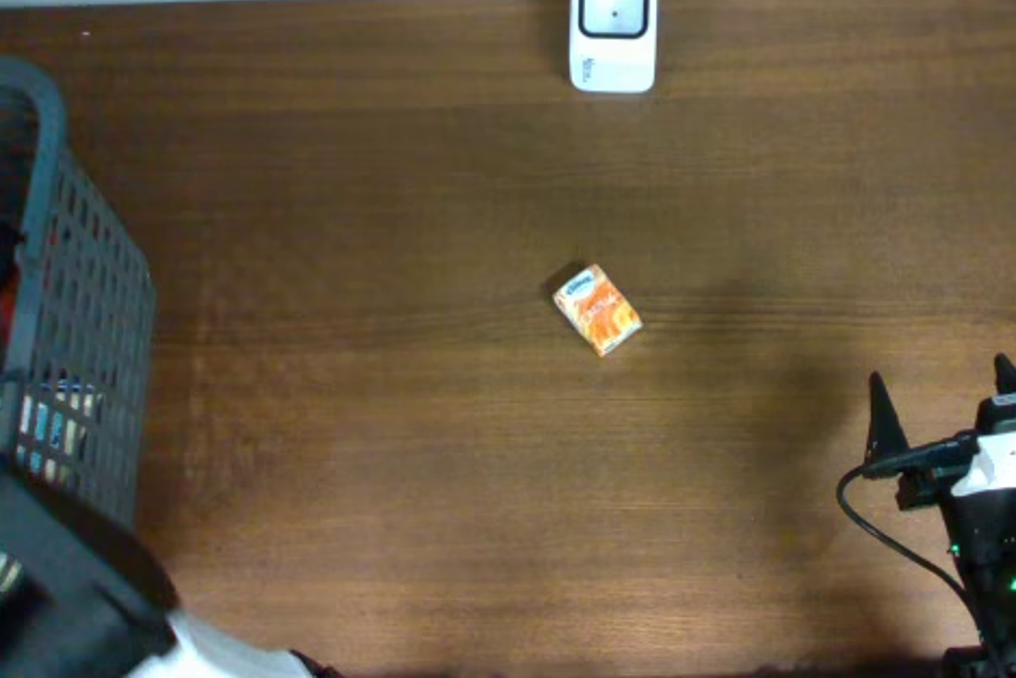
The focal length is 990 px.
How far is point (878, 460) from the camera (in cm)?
71.3
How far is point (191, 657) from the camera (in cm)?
54.1
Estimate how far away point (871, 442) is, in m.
0.76
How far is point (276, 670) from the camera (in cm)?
65.0
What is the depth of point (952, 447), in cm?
70.3
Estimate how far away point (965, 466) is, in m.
0.70
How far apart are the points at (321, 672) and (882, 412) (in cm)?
44.7
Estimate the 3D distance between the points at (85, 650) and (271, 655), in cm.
20.9
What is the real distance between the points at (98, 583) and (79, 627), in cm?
2.1
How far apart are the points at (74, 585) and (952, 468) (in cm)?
54.4
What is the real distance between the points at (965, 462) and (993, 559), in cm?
6.8
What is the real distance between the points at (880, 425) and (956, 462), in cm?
5.7
